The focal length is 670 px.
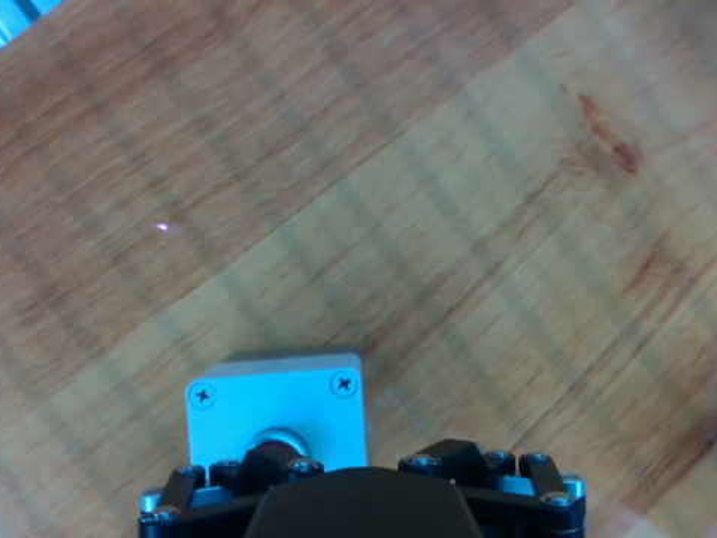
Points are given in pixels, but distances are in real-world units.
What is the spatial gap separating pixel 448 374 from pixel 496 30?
188mm

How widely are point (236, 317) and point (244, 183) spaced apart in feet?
0.241

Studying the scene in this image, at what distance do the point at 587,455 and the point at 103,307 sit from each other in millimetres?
277

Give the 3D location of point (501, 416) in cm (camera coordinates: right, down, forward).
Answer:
(7.8, 8.1, 36.9)

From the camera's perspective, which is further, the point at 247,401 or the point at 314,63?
the point at 314,63

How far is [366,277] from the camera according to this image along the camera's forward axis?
14.51 inches

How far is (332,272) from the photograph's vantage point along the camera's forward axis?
1.209 feet

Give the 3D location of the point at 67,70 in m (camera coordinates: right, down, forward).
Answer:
(-0.156, -0.106, 0.367)

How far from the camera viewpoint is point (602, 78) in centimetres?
36.7

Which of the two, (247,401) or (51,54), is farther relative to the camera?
(51,54)

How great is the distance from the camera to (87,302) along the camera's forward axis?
368 mm

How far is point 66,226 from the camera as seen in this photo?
1.207 feet

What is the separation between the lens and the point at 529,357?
0.369 m

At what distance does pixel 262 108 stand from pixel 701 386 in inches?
11.17

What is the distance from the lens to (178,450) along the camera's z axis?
1.211 feet

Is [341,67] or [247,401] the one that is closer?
[247,401]

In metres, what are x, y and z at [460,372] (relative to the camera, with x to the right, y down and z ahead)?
(0.056, 0.057, 0.369)

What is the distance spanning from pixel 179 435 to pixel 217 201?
0.130 metres

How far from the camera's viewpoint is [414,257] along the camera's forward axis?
1.208 feet

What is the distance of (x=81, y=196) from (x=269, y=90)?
117mm

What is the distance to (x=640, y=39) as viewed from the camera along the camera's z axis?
14.42 inches
